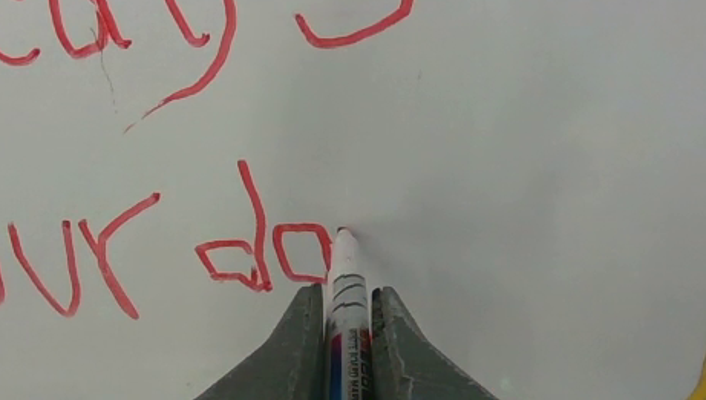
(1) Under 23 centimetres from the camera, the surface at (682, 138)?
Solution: Yes.
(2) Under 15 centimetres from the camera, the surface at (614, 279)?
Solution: No.
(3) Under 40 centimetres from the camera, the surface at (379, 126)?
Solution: Yes.
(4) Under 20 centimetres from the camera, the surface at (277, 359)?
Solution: Yes.
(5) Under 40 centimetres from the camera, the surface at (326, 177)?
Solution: Yes.
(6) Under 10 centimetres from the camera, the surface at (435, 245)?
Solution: No.
